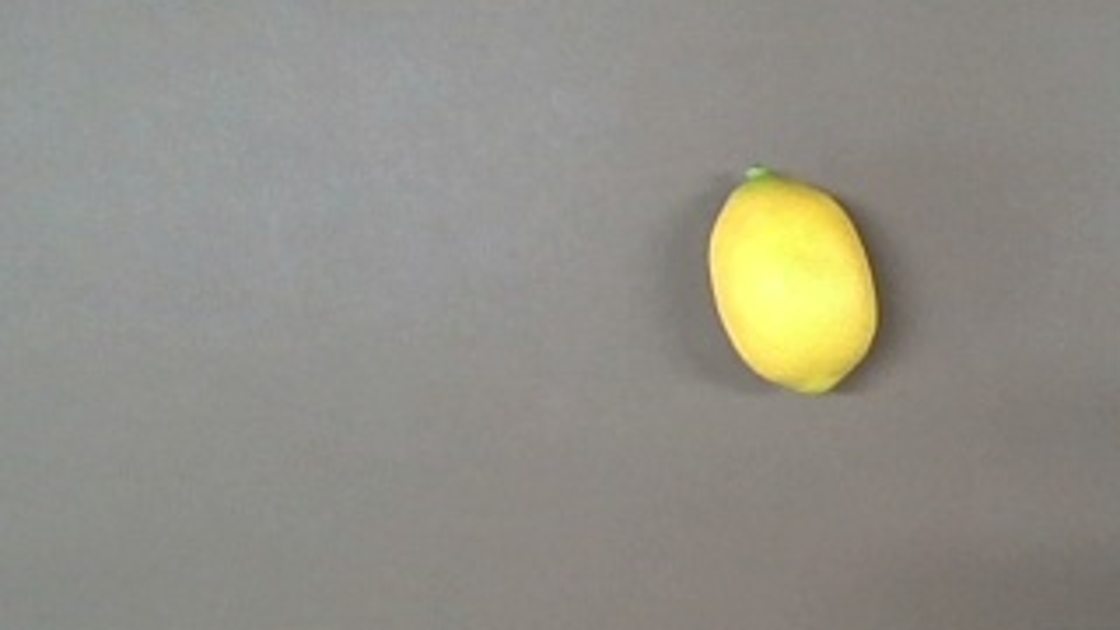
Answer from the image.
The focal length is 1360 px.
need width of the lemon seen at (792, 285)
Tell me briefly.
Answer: The width across the lemon seen at (792, 285) works out to 5.9 cm.
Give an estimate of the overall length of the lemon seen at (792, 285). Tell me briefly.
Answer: The actual length of the lemon seen at (792, 285) is close to 9.1 cm.
